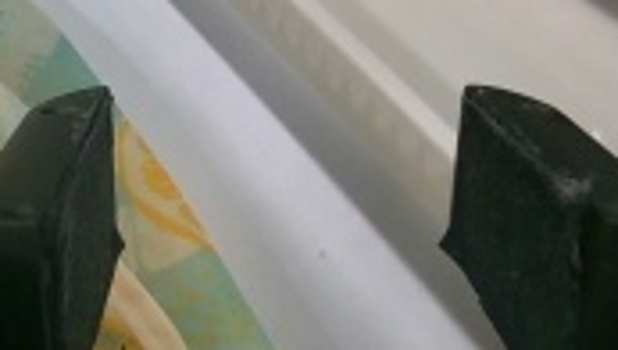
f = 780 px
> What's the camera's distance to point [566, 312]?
8.2 cm.
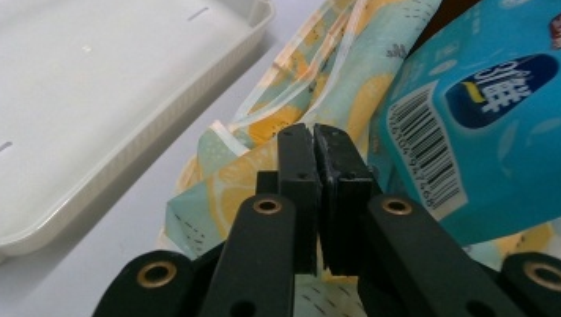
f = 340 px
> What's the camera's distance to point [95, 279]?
20.8 cm.
